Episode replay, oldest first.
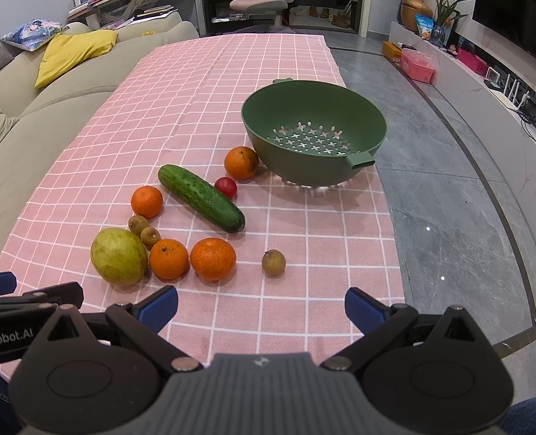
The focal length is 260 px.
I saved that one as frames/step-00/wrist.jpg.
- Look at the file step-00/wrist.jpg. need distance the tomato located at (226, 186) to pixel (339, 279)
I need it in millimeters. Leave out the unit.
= 177
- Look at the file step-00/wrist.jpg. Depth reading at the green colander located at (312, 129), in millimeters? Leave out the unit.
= 427
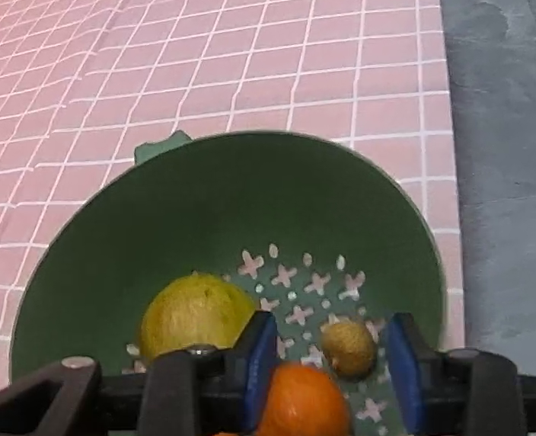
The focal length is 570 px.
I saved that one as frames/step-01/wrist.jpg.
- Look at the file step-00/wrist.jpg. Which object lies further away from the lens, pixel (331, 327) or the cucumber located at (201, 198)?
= cucumber located at (201, 198)
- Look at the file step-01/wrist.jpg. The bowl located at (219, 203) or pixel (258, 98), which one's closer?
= bowl located at (219, 203)
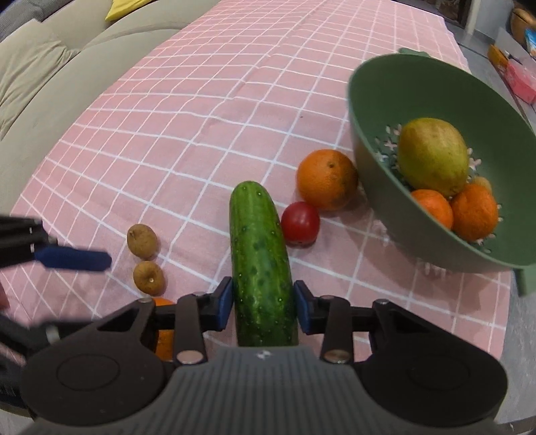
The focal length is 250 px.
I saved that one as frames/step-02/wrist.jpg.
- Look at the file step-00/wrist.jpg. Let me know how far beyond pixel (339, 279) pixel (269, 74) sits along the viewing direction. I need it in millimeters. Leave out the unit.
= 304
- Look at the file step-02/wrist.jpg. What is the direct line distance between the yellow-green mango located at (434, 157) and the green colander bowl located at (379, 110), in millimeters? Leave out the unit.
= 74
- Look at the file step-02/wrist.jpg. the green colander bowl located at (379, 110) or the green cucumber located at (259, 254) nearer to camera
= green cucumber
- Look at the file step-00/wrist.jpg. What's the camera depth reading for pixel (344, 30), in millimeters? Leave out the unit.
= 2361
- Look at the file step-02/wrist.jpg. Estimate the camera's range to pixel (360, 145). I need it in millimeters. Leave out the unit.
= 129
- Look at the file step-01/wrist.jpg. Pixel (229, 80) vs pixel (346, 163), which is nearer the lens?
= pixel (346, 163)
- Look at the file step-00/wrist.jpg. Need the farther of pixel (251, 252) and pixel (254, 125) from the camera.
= pixel (254, 125)
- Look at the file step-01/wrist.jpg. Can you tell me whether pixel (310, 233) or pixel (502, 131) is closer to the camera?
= pixel (310, 233)
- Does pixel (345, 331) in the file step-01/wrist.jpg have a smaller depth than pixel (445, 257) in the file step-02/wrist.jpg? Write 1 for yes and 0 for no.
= 0
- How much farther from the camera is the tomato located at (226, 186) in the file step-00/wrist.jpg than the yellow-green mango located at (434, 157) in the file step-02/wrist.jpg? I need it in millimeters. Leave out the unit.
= 181
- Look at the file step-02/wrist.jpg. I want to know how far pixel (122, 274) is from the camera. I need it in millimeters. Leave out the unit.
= 193
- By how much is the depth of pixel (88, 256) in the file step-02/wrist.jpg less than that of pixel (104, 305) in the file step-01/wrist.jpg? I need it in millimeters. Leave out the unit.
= 158
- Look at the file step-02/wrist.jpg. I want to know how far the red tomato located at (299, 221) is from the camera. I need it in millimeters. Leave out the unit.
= 170
